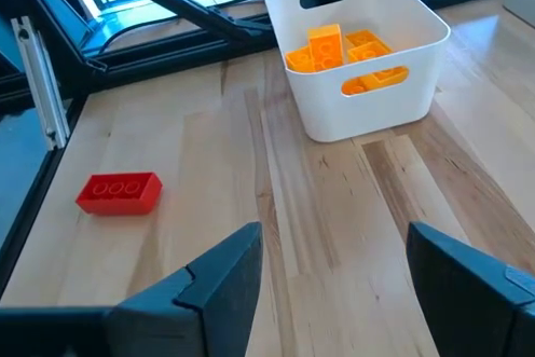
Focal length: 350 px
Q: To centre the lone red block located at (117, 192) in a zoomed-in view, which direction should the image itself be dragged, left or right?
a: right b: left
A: a
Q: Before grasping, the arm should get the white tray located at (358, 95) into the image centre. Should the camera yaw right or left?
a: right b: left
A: a
